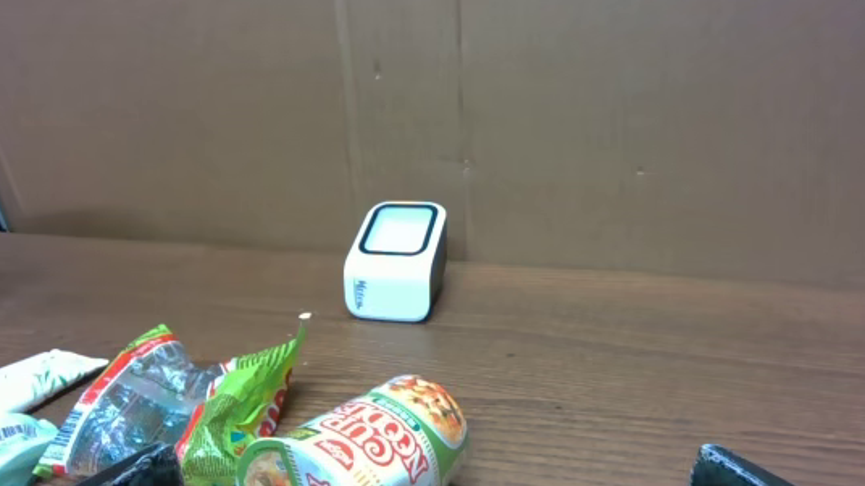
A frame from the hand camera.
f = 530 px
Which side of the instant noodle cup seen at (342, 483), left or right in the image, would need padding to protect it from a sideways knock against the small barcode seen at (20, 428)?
Left.
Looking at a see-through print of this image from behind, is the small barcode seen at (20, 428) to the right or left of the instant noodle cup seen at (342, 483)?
Right.
